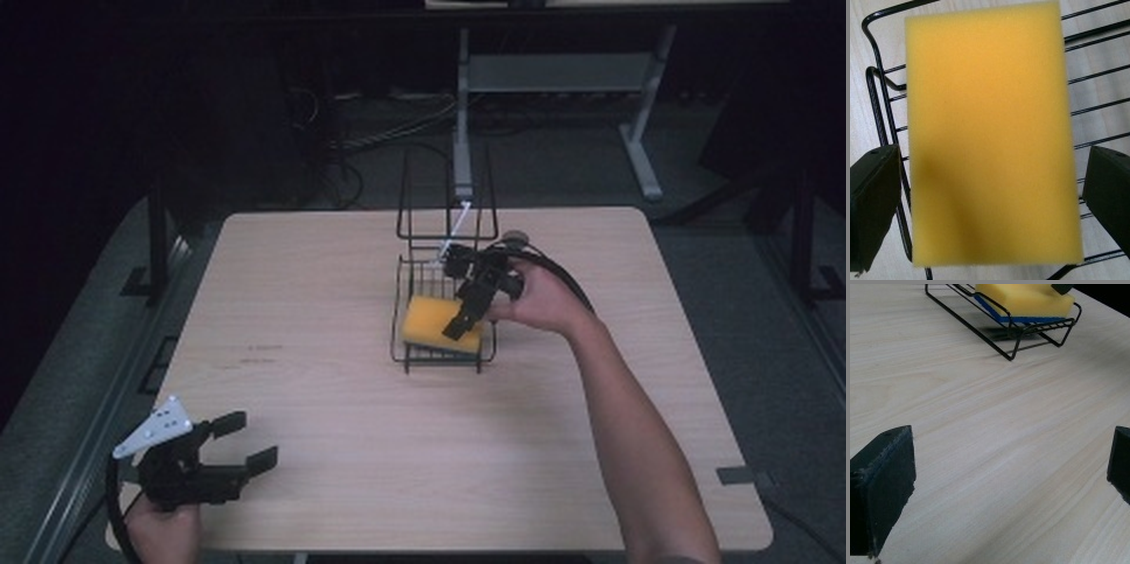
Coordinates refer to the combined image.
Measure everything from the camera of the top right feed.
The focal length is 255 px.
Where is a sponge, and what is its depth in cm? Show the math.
Location: (991, 134)
Edges: (909, 145), (1071, 131)
Apparent size = √((1071 - 909)² + (145 - 131)²) = 163 px
Actual size ≈ 6.6 cm
Depth = focal length · actual size / apparent size = 255 · 6.6 / 163 = 10.3 cm
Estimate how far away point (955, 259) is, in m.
0.101
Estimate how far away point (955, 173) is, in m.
0.104
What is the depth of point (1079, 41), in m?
0.171
